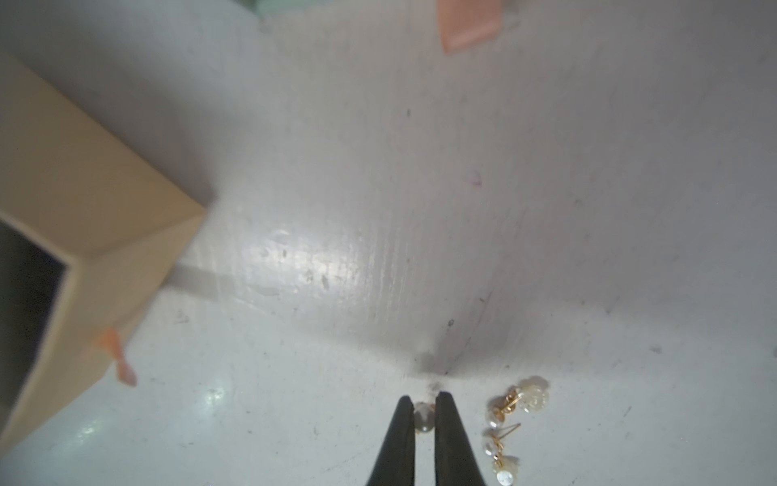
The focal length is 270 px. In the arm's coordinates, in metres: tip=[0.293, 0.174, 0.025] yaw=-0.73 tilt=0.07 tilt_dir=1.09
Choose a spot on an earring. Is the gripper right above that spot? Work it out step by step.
Earring: pixel (527, 397)
Spot straight below the gripper: (411, 380)
Offset right in the image ~ 0.046 m
Offset up in the image ~ -0.007 m
Image right, in the arm's axes = (cos(yaw), sin(yaw)) = (cos(-0.73), sin(-0.73)) = (0.745, -0.667)
Image up, in the arm's axes = (-sin(yaw), cos(yaw)) = (0.667, 0.745)
Move = offset right * image right + offset up * image up = 0.046 * (0.745, -0.667) + (-0.007) * (0.667, 0.745) = (0.030, -0.036) m
New position = tip + move = (0.293, 0.174) + (0.030, -0.036) = (0.323, 0.138) m
Distance to move = sqrt(0.030**2 + (-0.036)**2) = 0.047 m
Lined up (within 0.02 m)? 0.047 >= 0.02, so no
